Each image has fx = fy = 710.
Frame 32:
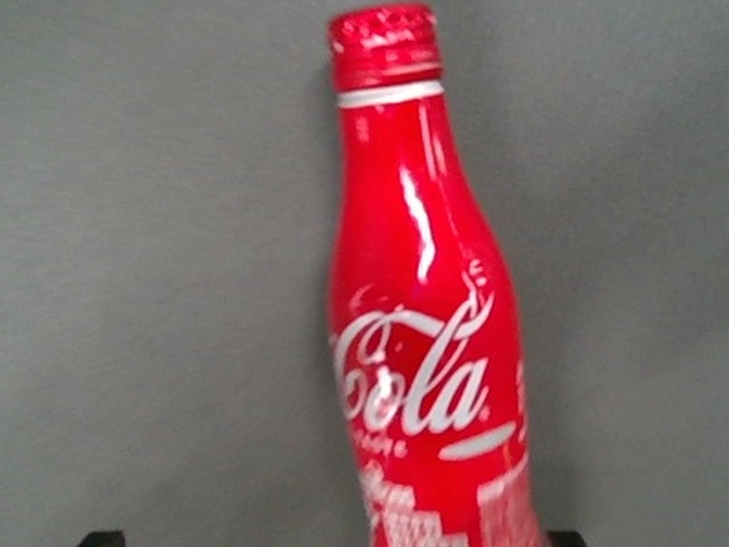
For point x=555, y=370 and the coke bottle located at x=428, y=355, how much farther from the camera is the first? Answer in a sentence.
Point x=555, y=370 is farther from the camera than the coke bottle located at x=428, y=355 by 61 mm.
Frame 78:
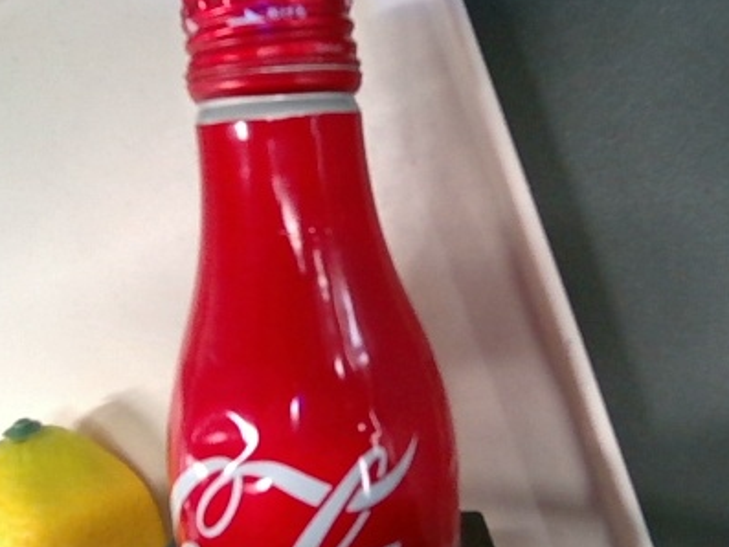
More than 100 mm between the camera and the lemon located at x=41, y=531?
Yes.
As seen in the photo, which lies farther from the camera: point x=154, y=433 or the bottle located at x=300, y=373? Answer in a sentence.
Depth comparison of point x=154, y=433 and the bottle located at x=300, y=373: the farther is point x=154, y=433.
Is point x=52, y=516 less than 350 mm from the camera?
Yes.
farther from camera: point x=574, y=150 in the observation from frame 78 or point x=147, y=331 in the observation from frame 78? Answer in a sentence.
When point x=574, y=150 in the observation from frame 78 and point x=147, y=331 in the observation from frame 78 are compared by camera distance, the farther is point x=147, y=331 in the observation from frame 78.
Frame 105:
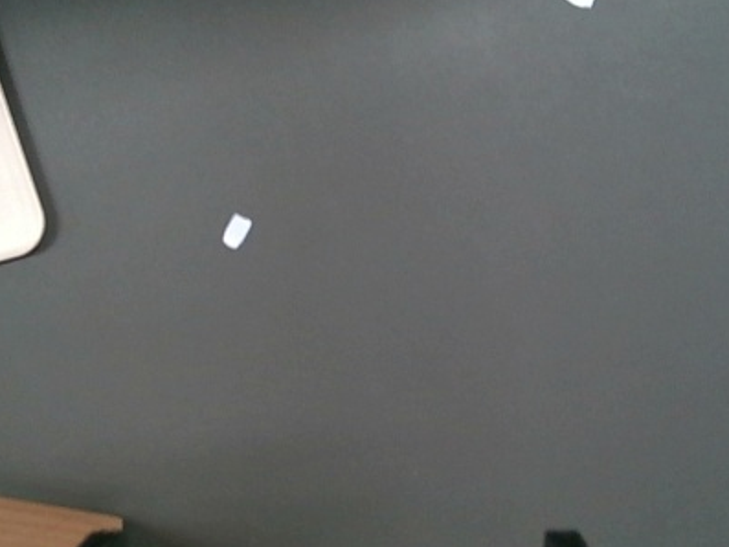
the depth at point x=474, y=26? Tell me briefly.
Point x=474, y=26 is at a depth of 652 mm.
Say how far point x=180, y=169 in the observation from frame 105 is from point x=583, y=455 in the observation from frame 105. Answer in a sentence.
Point x=583, y=455 in the observation from frame 105 lies at a distance from point x=180, y=169 in the observation from frame 105 of about 483 mm.
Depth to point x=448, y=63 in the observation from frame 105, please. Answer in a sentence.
The depth of point x=448, y=63 in the observation from frame 105 is 657 mm.
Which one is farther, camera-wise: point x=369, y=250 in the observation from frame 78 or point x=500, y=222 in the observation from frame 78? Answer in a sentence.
When point x=369, y=250 in the observation from frame 78 and point x=500, y=222 in the observation from frame 78 are compared by camera distance, the farther is point x=500, y=222 in the observation from frame 78.
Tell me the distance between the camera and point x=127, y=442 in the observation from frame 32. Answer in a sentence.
The photo places point x=127, y=442 in the observation from frame 32 at a depth of 227 mm.
